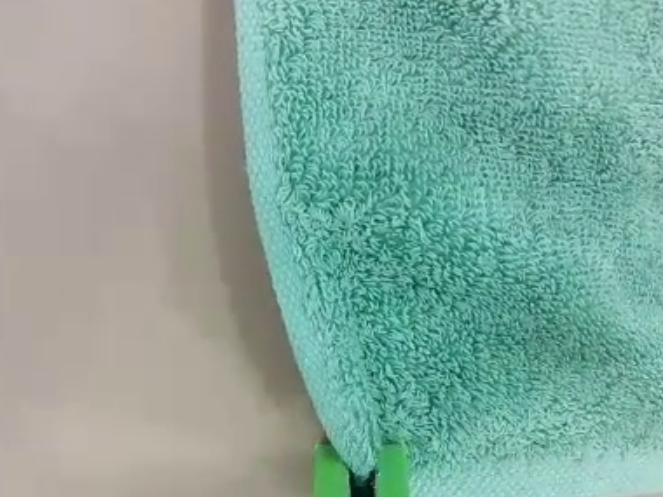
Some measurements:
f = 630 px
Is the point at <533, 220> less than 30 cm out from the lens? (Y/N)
Y.
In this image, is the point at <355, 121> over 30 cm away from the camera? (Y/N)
N.
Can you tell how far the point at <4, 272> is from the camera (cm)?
13.5
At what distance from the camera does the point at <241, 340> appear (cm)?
14.4
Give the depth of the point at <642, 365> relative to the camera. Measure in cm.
14.0
